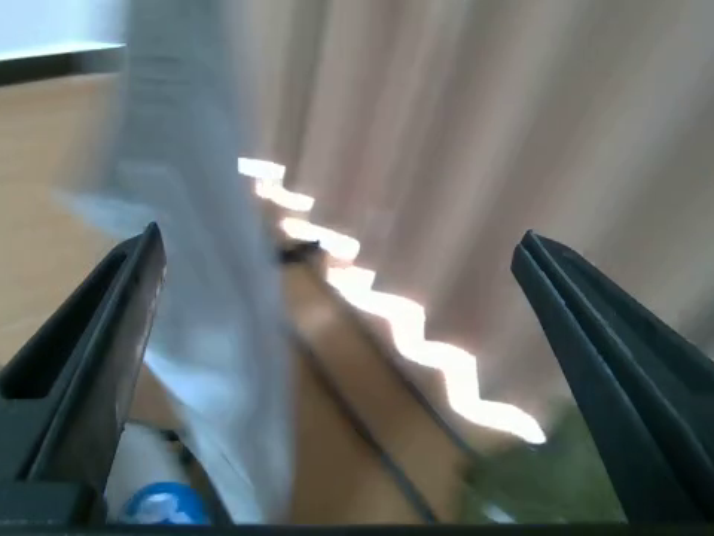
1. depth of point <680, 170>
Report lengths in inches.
27 inches
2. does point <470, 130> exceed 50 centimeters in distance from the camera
yes
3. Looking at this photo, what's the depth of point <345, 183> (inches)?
46 inches
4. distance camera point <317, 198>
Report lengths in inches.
50 inches
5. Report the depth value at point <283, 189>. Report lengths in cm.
136 centimeters
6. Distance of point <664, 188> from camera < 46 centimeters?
no
